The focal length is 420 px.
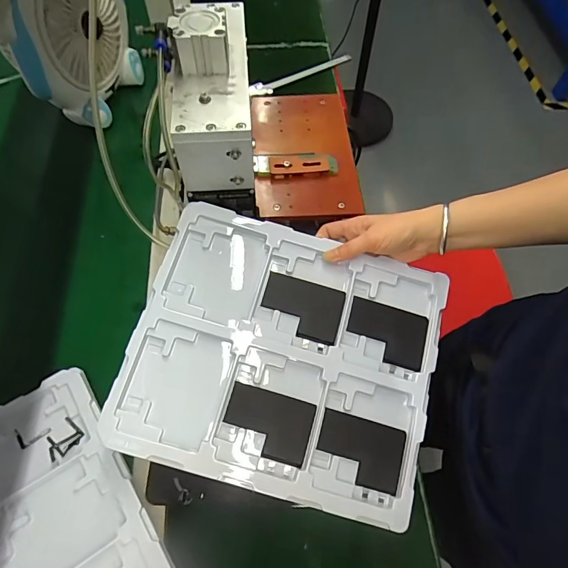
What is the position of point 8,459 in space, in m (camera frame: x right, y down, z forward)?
(-0.302, 0.193, 0.449)

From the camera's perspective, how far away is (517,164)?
6.822 feet

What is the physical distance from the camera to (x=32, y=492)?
1.401ft

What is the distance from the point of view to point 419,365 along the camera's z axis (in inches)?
17.88

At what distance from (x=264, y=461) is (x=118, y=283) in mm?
363

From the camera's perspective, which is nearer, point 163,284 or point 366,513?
point 366,513

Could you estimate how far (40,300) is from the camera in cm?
63.6

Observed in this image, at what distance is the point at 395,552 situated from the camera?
1.475 ft

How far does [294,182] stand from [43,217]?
422 mm

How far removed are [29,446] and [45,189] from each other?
0.436 meters

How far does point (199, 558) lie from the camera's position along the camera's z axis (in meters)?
0.437

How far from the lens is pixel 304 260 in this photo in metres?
0.484

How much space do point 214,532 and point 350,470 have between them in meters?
0.169

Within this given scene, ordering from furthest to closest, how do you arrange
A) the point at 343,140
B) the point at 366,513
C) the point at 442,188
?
the point at 442,188 → the point at 343,140 → the point at 366,513

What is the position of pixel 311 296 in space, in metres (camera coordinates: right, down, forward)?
(0.031, 0.014, 0.471)

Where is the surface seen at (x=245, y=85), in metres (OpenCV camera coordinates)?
(-0.042, -0.217, 0.465)

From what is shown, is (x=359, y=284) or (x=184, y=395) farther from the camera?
(x=359, y=284)

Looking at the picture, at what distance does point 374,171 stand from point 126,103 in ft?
4.745

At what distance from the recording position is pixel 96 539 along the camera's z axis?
0.395 metres

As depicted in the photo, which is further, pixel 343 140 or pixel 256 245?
pixel 343 140

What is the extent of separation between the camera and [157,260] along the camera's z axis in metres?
0.611

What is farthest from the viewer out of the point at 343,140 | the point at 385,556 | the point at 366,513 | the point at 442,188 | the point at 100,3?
the point at 442,188

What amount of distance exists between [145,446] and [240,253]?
0.739 ft
